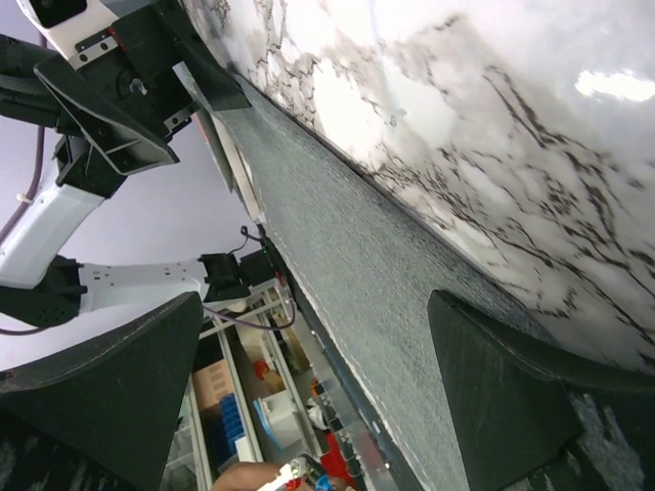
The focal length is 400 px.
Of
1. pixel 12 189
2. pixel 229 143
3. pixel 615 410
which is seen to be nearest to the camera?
pixel 615 410

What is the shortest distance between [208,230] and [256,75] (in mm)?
778

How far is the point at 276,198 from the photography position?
43.0 cm

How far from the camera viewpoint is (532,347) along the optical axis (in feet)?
0.29

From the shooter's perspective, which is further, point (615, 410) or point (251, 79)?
point (251, 79)

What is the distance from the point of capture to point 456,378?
4.71 inches

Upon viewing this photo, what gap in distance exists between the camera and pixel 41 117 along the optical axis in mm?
388

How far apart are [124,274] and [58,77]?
1.288 feet

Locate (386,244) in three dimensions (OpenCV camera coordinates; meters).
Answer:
(0.025, -0.001, 0.178)

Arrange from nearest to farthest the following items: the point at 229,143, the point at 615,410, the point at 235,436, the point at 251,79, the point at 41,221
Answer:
the point at 615,410 → the point at 251,79 → the point at 41,221 → the point at 229,143 → the point at 235,436

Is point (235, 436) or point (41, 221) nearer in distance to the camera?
point (41, 221)

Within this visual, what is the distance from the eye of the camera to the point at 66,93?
0.978 ft

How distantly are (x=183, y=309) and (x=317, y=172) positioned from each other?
0.411ft

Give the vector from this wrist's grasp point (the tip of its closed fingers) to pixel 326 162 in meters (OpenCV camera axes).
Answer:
(0.004, -0.063, 0.054)

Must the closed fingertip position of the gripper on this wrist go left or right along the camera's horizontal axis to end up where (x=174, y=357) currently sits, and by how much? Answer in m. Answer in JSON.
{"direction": "left", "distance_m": 0.042}

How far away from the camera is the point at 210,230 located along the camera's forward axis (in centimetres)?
102.1

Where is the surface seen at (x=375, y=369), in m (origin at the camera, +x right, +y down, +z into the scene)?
(0.036, 0.098, 0.322)

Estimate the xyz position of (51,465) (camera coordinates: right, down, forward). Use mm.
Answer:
(-50, 39, 71)

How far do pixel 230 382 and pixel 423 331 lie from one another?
2818 mm

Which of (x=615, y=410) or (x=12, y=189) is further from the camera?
(x=12, y=189)

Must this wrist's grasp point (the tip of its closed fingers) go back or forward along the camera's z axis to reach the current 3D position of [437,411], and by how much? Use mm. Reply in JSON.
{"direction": "forward", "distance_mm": 59}

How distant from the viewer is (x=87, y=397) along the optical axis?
0.08 meters

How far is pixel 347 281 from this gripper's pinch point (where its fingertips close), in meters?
0.13

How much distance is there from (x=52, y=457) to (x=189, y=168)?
0.92 m

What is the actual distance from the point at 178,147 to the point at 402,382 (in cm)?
80.1

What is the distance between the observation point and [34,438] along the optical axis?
0.217 ft

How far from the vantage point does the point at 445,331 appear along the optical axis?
131mm
